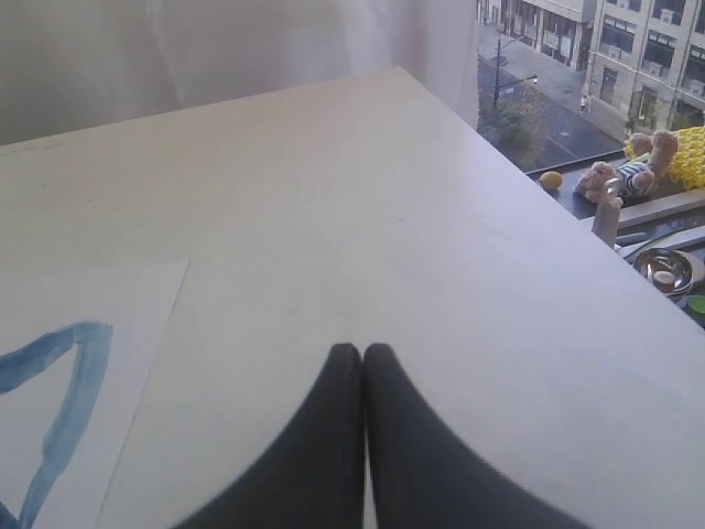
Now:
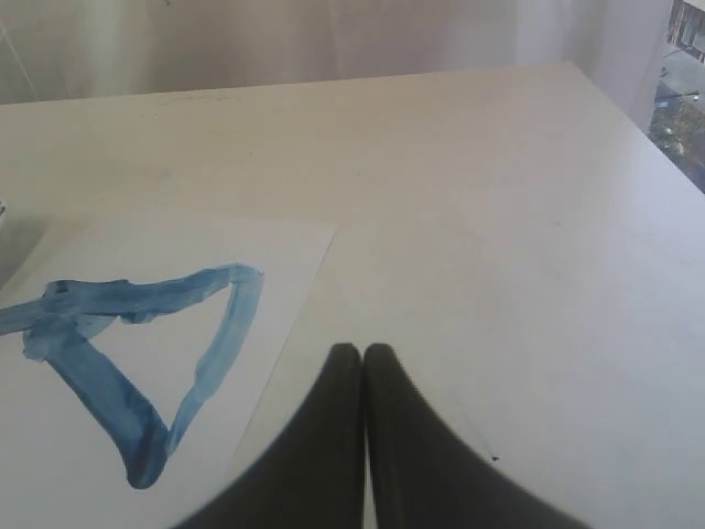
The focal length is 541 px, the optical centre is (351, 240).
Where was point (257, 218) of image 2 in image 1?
[100, 268]
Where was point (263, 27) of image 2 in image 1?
[87, 64]
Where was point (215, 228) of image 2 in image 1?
[53, 287]
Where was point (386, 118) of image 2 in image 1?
[230, 143]
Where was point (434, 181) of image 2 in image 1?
[283, 199]
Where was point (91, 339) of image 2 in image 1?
out of view
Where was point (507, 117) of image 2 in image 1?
[347, 126]
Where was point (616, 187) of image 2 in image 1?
[448, 179]
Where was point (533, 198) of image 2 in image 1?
[377, 201]
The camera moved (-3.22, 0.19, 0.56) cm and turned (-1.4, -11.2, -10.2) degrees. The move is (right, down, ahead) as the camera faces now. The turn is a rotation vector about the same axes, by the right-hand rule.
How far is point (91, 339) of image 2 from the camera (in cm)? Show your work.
In image 1: out of view, so can't triangulate
Depth ≈ 36.1 cm
